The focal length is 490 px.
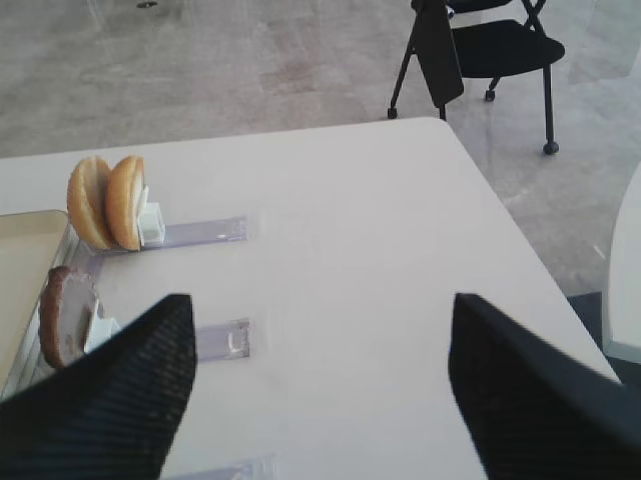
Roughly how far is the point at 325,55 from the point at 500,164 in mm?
1366

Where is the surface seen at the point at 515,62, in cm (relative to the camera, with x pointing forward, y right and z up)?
(171.9, 66.9, 56.5)

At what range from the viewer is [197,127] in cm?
227.2

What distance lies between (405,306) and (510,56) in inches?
62.12

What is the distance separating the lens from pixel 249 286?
470 mm

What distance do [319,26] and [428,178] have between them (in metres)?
2.916

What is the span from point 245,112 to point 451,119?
0.966m

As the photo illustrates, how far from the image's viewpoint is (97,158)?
1.596ft

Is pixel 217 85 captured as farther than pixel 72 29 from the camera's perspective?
No

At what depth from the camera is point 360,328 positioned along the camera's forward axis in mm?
427

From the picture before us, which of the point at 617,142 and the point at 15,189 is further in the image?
the point at 617,142

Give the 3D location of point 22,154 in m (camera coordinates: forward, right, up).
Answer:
(2.135, -1.302, 0.302)

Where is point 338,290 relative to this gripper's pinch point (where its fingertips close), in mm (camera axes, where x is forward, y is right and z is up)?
(338, 14, -38)

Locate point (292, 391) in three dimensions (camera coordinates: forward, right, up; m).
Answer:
(0.384, -0.024, -0.131)

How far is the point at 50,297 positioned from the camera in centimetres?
34.4

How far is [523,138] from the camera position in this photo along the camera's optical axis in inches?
82.16

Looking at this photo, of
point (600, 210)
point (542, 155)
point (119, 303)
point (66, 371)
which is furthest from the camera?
point (542, 155)

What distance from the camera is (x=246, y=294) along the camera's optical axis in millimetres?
462

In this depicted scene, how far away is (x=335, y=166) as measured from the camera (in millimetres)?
618

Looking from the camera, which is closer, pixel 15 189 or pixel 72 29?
pixel 15 189

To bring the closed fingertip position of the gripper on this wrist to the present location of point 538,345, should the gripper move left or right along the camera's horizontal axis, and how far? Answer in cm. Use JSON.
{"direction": "right", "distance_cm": 4.0}

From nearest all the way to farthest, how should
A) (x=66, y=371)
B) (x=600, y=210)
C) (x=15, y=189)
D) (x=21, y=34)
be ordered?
1. (x=66, y=371)
2. (x=15, y=189)
3. (x=600, y=210)
4. (x=21, y=34)

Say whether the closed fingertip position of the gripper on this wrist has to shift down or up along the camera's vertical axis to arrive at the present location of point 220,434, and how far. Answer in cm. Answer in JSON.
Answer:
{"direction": "down", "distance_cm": 12.9}

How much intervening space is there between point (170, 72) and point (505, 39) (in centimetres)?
178.2

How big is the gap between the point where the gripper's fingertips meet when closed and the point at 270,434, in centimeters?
27.2

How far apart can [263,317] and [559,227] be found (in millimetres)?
1484

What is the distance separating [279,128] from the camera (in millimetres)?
2239
